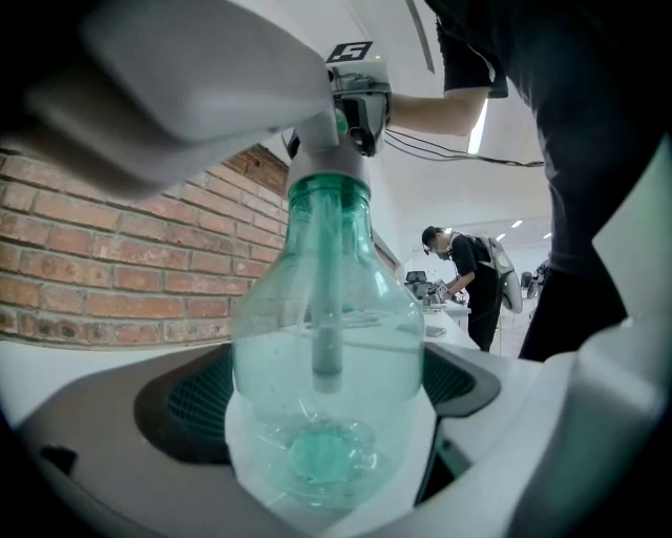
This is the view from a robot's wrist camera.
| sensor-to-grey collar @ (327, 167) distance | 3 inches |
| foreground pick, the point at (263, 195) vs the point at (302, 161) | the point at (302, 161) |
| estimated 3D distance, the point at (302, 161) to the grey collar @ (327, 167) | 1 inch |
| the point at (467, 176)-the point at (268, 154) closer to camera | the point at (268, 154) |
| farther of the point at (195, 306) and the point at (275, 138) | the point at (275, 138) |
